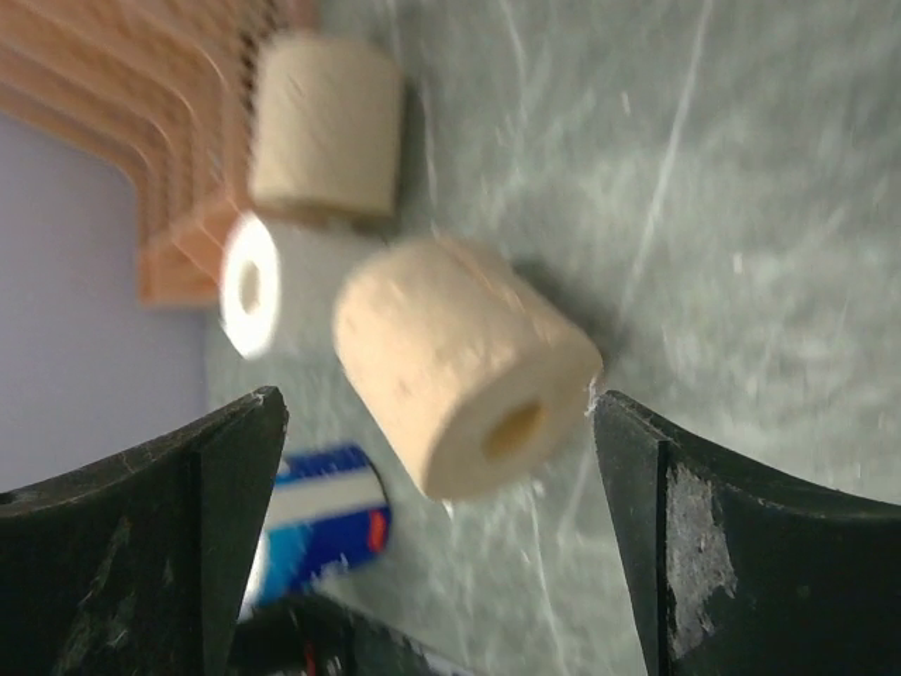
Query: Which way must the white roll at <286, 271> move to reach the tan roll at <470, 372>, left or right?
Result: right
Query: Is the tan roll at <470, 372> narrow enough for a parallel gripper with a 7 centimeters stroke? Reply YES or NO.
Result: NO
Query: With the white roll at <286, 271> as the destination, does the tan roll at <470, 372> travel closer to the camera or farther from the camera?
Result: farther
